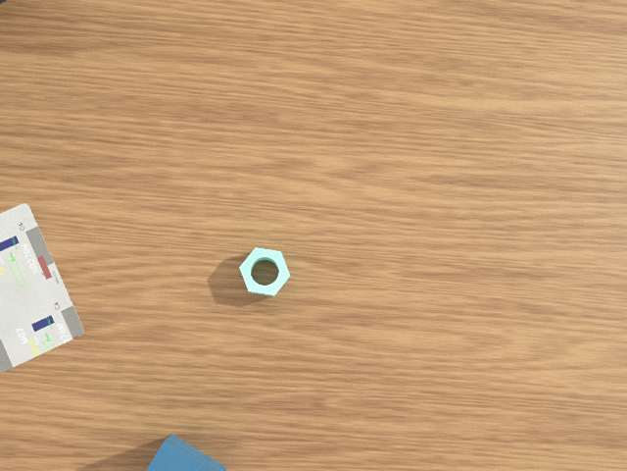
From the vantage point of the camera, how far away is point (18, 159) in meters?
0.483

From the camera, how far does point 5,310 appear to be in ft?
1.538

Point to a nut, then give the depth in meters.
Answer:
(269, 256), 0.469 meters

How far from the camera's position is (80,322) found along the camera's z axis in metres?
0.471

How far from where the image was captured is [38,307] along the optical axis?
1.542 ft

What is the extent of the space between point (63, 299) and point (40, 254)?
30 mm

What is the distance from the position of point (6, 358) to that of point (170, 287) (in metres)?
0.102

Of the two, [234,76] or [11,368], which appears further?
[234,76]

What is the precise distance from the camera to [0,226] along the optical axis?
0.476 metres

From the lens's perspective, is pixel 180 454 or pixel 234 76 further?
pixel 234 76

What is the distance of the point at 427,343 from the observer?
48.0 centimetres

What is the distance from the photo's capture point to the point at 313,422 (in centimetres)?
47.0

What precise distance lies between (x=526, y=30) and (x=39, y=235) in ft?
1.069

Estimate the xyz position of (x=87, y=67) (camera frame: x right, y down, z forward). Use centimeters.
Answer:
(-13.8, -10.3, 49.3)

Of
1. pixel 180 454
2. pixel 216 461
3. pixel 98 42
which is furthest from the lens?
pixel 98 42

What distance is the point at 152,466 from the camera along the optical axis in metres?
0.427

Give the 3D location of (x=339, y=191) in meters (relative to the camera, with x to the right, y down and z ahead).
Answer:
(0.016, -0.027, 0.490)

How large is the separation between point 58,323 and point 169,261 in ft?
0.241
